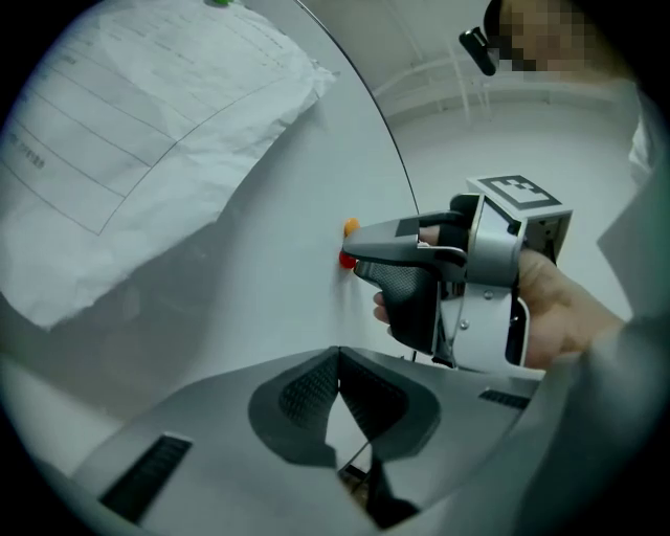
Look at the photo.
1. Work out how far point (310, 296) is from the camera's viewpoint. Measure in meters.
Somewhere near 0.136 m.
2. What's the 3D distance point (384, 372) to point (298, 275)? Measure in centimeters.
It comes to 9.1 cm.
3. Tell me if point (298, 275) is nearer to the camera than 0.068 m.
no
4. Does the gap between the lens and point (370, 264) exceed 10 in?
no
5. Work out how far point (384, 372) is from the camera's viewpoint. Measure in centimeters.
It's roughly 6.7 cm from the lens.
